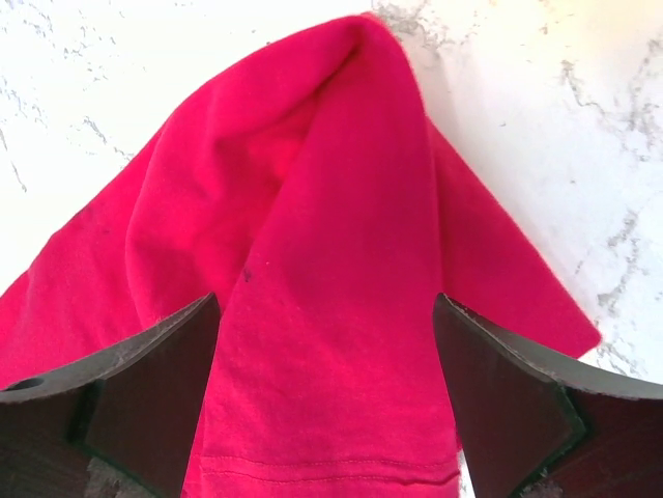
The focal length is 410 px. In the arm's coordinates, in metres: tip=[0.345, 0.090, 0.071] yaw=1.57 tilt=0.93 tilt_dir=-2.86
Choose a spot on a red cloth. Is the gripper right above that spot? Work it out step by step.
Red cloth: pixel (300, 192)
Going straight down, the gripper lands at: (357, 295)
Error right in the picture: about -0.025 m
Error up in the picture: about 0.049 m
Picture right, in the arm's axes = (cos(yaw), sin(yaw)) = (cos(1.57), sin(1.57)) = (0.001, 1.000)
Picture up, in the arm's axes = (-sin(yaw), cos(yaw)) = (-1.000, 0.001)
Move = error right * picture right + error up * picture up = -0.025 * (0.001, 1.000) + 0.049 * (-1.000, 0.001) = (-0.049, -0.025) m
New position = tip + move = (0.345, 0.090) + (-0.049, -0.025) = (0.296, 0.065) m
Length of the move = sqrt((-0.049)^2 + (-0.025)^2) = 0.055 m
Lined up (within 0.02 m)? 0.055 >= 0.02, so no
